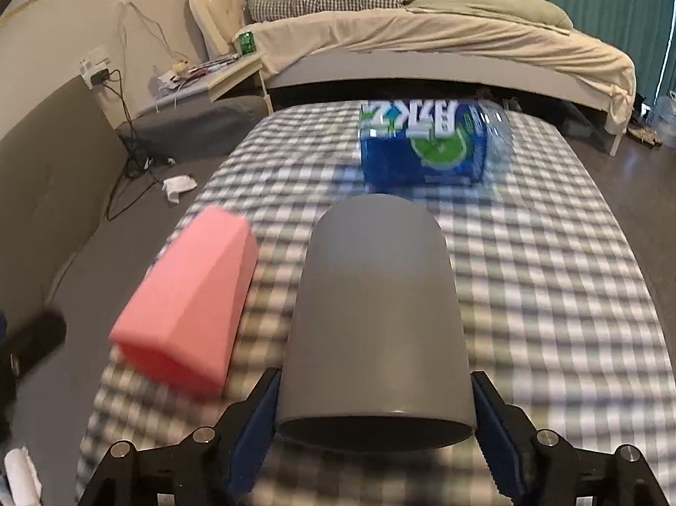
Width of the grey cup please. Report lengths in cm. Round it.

6 centimeters.

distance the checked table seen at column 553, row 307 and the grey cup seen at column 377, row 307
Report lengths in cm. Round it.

13 centimeters.

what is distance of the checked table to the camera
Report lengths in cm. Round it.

17 centimeters.

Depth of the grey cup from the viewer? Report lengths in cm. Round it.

10 centimeters.

